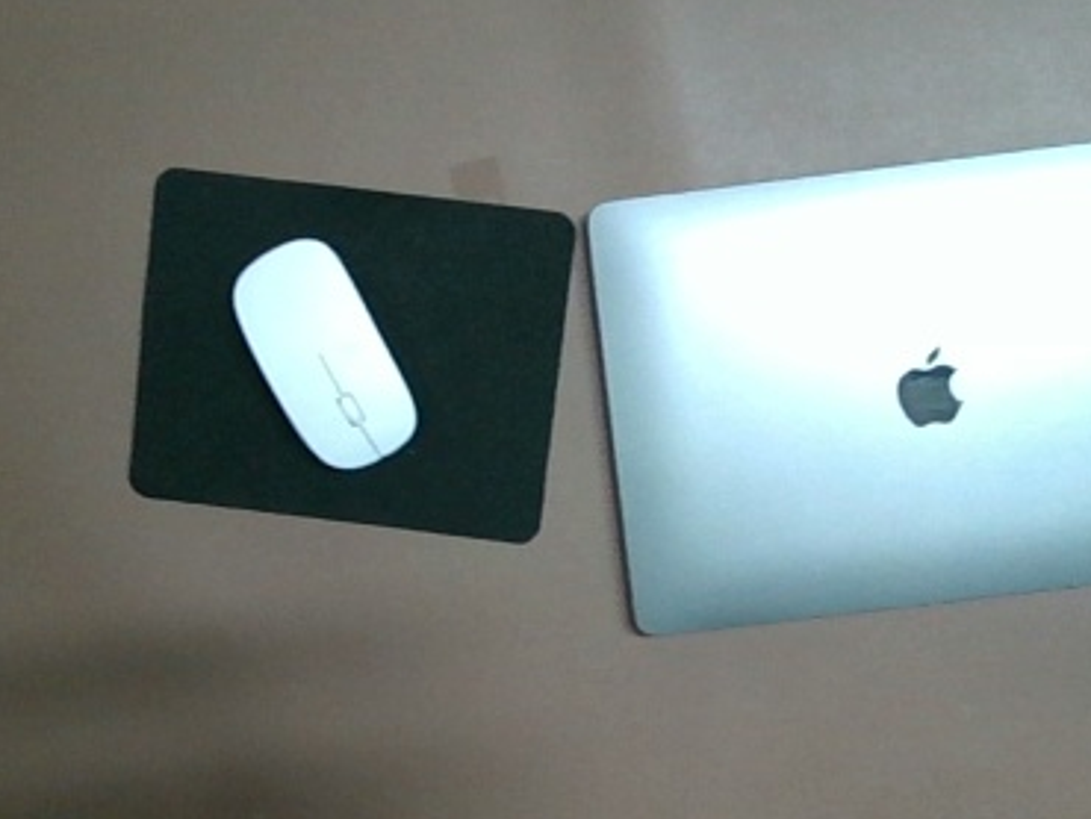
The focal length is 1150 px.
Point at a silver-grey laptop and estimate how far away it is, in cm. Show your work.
Pixel: (918, 384)
Edge pixels: (903, 169), (955, 599)
Size in the image = sqrt((955 - 903)**2 + (599 - 169)**2) = 433 px
Actual size ~ 20.8 cm
Depth = focal length * actual size / size in the image = 1150 * 20.8 / 433 = 55.2 cm
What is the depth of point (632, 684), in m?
0.569
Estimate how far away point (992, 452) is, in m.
0.549
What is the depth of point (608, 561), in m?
0.564
